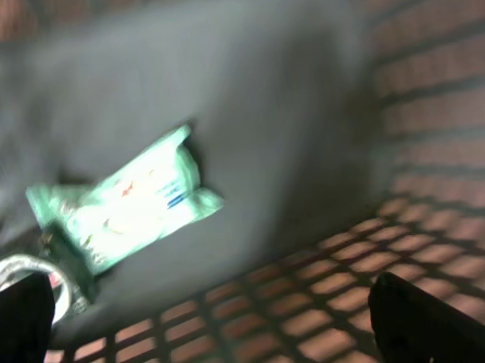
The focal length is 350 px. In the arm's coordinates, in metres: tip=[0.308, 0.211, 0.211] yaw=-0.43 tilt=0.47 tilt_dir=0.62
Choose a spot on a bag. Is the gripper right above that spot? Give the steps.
Bag: pixel (113, 216)
Spot straight below the gripper: (148, 200)
Gap right in the image ≈ -0.026 m
Gap up in the image ≈ -0.010 m
Image right, in the arm's axes = (cos(yaw), sin(yaw)) = (cos(-0.43), sin(-0.43)) = (0.909, -0.417)
Image up, in the arm's axes = (-sin(yaw), cos(yaw)) = (0.417, 0.909)
Move = gap right · image right + gap up · image up = -0.026 · (0.909, -0.417) + (-0.010) · (0.417, 0.909) = (-0.028, 0.002) m
Goal = tip + move = (0.308, 0.211) + (-0.028, 0.002) = (0.280, 0.213) m
Distance to move = √((-0.028)² + 0.002²) = 0.028 m
Lined up (within 0.02 m)? 0.028 ≥ 0.02, so no
